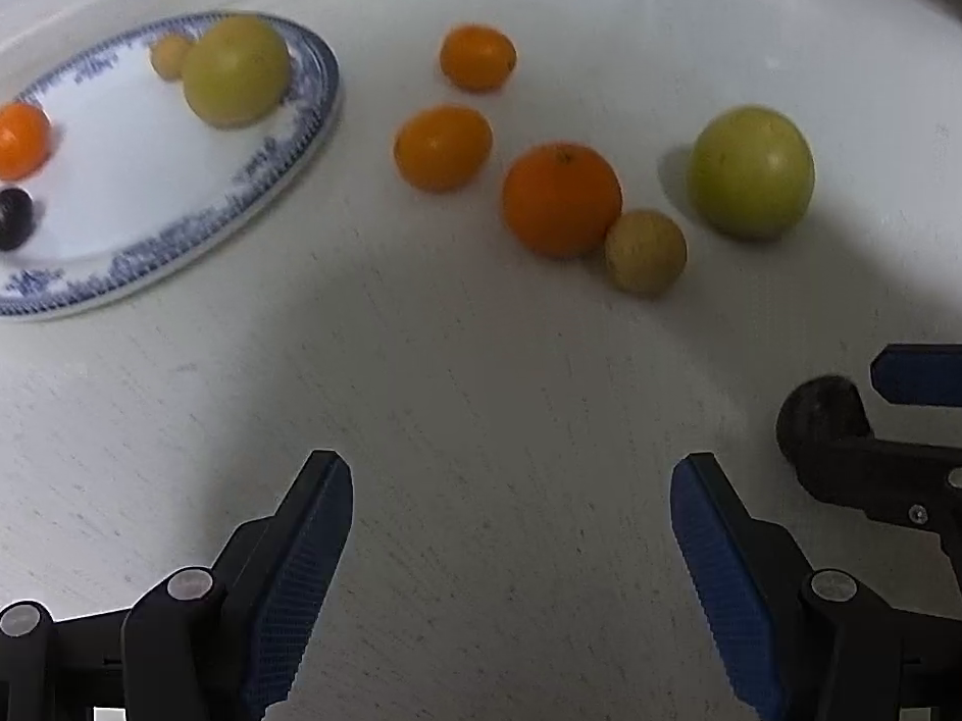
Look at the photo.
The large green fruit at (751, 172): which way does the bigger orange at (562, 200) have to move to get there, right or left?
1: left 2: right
2: right

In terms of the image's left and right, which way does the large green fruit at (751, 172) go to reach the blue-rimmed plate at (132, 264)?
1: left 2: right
1: left

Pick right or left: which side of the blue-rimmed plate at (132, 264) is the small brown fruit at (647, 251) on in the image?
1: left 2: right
2: right

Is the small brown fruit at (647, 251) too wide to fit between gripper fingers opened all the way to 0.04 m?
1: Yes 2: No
2: No

